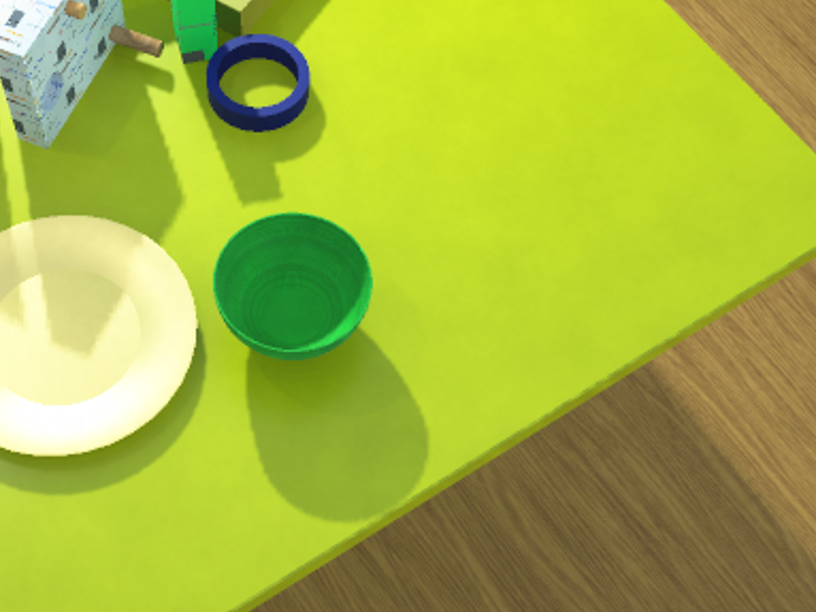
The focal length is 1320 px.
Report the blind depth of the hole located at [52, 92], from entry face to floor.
0.011 m
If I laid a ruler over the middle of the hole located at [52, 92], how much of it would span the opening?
0.038 m
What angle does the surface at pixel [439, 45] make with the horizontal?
0 degrees
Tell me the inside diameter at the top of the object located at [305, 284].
0.127 m
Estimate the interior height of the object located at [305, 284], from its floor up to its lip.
0.062 m
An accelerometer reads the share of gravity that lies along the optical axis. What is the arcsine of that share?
61 degrees
